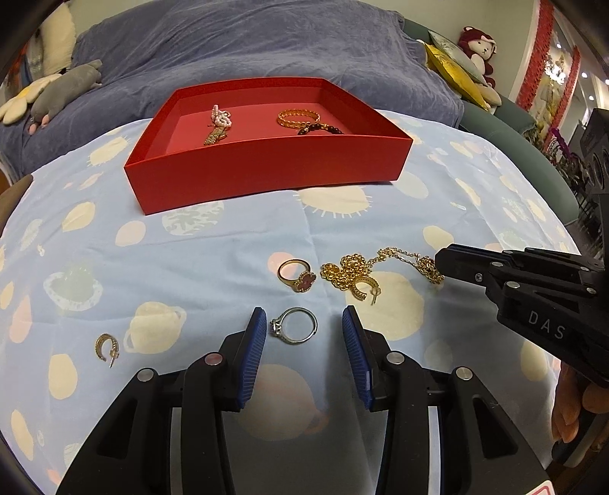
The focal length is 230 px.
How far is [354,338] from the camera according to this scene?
0.093 metres

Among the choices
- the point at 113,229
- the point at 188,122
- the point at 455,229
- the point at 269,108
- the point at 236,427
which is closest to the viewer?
the point at 236,427

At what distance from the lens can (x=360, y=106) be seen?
241mm

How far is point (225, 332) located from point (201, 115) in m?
0.321

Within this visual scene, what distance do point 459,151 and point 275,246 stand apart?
396mm

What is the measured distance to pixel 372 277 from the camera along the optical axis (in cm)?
15.1

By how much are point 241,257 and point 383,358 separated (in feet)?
0.347

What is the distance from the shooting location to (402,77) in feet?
2.513

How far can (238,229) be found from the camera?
0.162m

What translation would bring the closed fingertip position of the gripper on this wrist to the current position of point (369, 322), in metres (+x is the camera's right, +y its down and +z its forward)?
(0.037, 0.004, 0.001)

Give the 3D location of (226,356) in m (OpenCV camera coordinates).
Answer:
(-0.028, 0.035, 0.075)

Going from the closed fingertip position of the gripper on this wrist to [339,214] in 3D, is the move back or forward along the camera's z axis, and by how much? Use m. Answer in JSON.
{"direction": "forward", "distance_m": 0.052}

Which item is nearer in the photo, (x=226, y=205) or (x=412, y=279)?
(x=412, y=279)

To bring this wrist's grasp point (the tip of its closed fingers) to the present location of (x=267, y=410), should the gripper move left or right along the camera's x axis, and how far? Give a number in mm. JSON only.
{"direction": "left", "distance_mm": 19}

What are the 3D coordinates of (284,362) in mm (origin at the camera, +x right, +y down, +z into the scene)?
(-11, 55, 112)

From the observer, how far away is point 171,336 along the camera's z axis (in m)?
0.110

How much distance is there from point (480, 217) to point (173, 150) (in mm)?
363

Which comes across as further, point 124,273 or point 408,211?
point 408,211

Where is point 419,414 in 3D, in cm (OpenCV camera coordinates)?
(3.1, 4.4, 4.9)

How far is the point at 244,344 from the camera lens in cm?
8.2

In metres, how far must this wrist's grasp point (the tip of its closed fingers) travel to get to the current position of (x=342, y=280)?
0.034

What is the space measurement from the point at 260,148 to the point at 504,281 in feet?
0.560

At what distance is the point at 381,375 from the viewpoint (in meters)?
0.070

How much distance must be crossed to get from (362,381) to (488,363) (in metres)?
0.122

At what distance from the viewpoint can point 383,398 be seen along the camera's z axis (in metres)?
0.061

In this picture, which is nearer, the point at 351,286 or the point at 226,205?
the point at 351,286

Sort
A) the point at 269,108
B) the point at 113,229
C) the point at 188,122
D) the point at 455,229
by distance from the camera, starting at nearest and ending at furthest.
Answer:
the point at 113,229 < the point at 455,229 < the point at 188,122 < the point at 269,108
